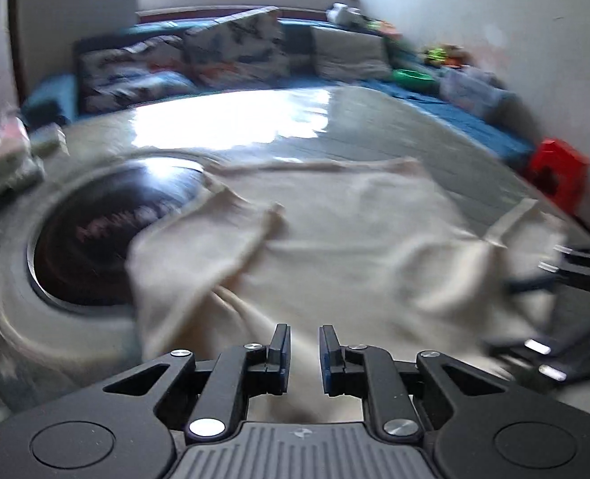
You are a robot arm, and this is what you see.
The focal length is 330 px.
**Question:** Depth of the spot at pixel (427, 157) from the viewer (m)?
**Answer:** 0.483 m

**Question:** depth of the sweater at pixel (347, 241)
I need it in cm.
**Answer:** 30.5 cm

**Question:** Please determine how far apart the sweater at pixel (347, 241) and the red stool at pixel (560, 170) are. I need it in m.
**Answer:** 1.716 m

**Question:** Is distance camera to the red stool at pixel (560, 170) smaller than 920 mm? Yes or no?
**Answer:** No

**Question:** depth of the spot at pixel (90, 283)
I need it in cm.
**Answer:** 25.2 cm

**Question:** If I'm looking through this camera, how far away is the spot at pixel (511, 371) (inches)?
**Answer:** 8.0 in

